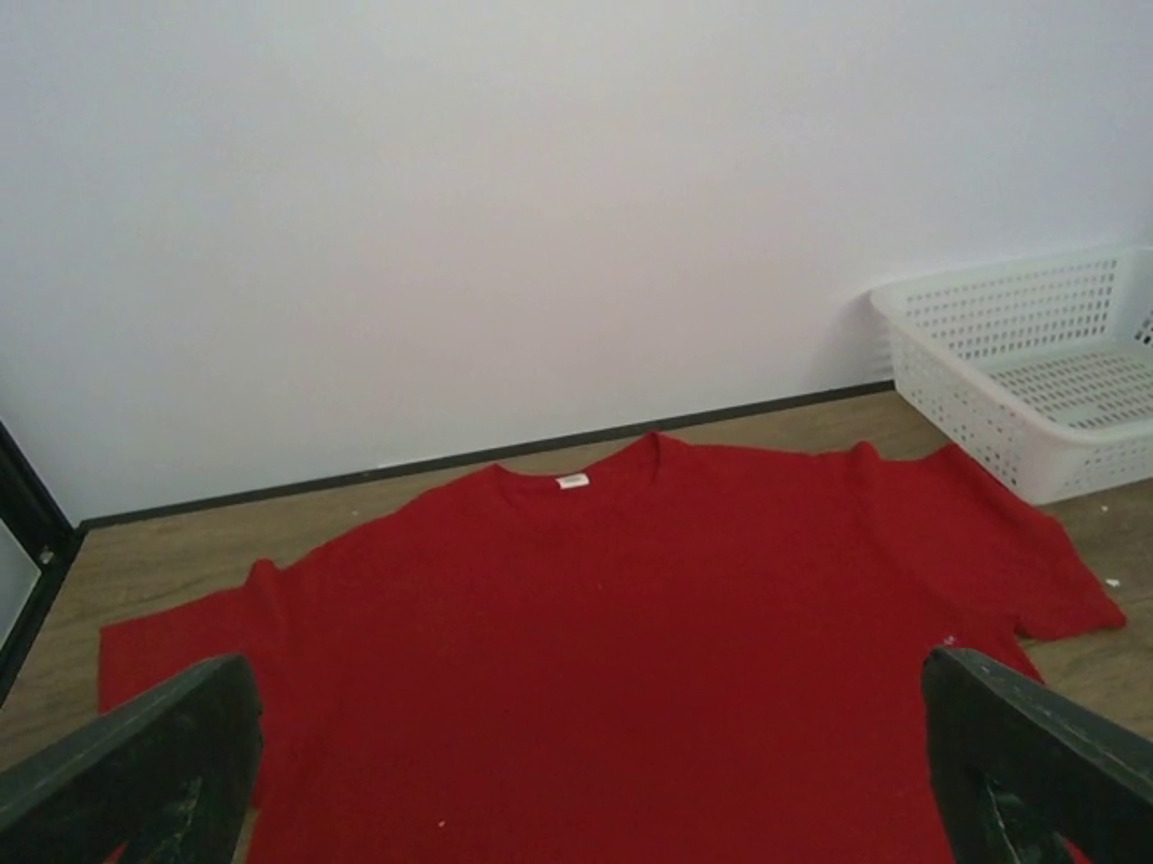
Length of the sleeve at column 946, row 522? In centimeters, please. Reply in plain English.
The true length of the sleeve at column 946, row 522, not its pixel size, is 21.8 cm.

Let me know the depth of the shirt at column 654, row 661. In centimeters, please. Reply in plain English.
The estimated depth of the shirt at column 654, row 661 from the camera is 47.8 cm.

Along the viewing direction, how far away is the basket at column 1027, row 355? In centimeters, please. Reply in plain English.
Along the camera's viewing axis, the basket at column 1027, row 355 is 75.1 cm out.

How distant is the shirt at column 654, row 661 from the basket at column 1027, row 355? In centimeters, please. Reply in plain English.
The distance from the basket at column 1027, row 355 to the shirt at column 654, row 661 is 56.2 cm.

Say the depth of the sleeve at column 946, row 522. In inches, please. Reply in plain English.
The distance between the lens and the sleeve at column 946, row 522 is 22.3 in.

